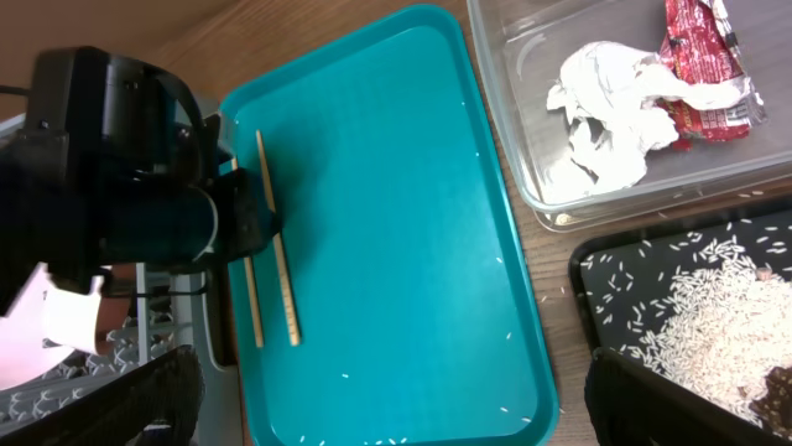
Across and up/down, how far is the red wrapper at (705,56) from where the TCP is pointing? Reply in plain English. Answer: It needs 8.5 in to the right and 2.4 in up.
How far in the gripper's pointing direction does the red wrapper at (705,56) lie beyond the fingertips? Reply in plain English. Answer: The red wrapper at (705,56): 9.0 in.
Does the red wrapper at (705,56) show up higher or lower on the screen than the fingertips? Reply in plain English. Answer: In the frame, the red wrapper at (705,56) appears higher than the fingertips.
